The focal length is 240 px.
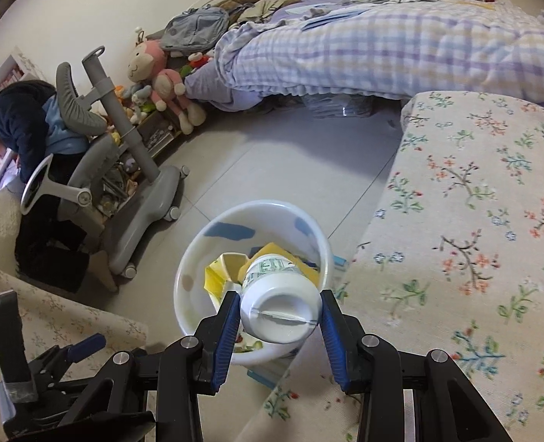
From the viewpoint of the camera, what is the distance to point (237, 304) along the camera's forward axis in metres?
0.108

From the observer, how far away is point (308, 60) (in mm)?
505

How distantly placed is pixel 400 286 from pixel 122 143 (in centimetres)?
112.3

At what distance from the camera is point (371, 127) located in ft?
2.494

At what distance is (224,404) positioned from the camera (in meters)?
0.423

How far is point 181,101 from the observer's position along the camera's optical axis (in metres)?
1.251

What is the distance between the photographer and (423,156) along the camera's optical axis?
8.17 inches

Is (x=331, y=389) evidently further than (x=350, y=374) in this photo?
Yes

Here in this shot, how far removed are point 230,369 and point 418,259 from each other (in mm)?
499

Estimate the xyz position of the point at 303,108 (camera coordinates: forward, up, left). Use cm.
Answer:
(103.9, 53.8, -14.7)

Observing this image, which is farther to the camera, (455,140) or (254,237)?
(254,237)

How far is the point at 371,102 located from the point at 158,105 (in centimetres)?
118.0

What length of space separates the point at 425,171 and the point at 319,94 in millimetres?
766

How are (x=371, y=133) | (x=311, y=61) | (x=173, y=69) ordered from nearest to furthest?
(x=311, y=61) < (x=371, y=133) < (x=173, y=69)

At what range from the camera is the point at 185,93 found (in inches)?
47.43

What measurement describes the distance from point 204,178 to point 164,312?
609mm

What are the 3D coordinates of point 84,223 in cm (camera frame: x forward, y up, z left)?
(108.7, 0.8, 111.7)

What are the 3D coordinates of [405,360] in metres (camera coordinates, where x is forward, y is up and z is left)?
(0.063, -0.048, -0.047)

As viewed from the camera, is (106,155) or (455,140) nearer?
(455,140)

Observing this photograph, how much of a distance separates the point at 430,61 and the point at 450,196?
0.319 meters

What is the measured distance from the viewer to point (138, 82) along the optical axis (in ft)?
3.701

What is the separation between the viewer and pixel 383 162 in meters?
0.645

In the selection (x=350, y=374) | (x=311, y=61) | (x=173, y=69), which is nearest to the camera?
(x=350, y=374)
